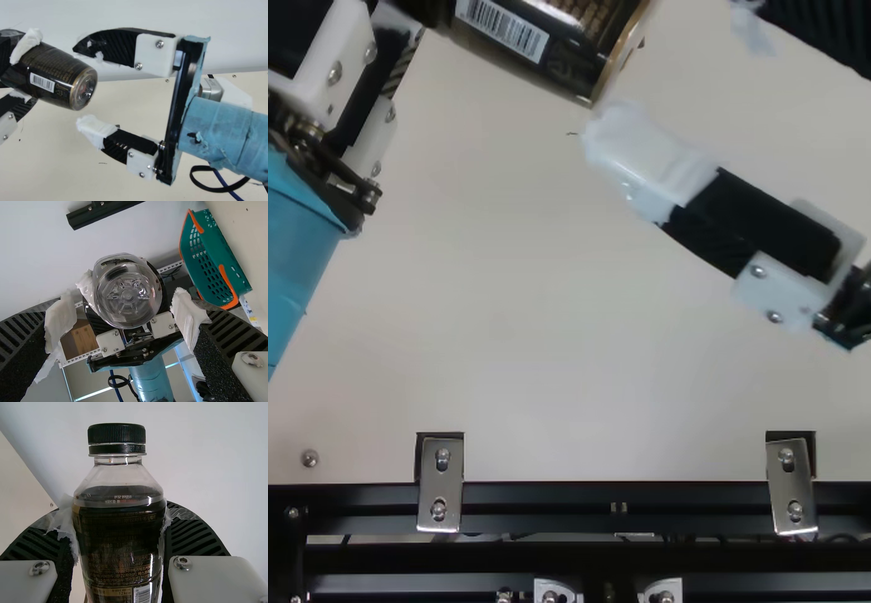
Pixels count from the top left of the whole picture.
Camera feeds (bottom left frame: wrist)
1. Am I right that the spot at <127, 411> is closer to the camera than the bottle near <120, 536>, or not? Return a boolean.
false
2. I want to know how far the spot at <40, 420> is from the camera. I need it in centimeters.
around 45.1 centimeters
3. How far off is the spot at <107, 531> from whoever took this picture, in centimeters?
around 8.9 centimeters
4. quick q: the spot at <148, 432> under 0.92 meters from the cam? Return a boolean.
true
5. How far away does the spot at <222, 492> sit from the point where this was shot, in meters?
around 0.619 meters
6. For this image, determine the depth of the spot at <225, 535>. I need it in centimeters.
around 82.3 centimeters
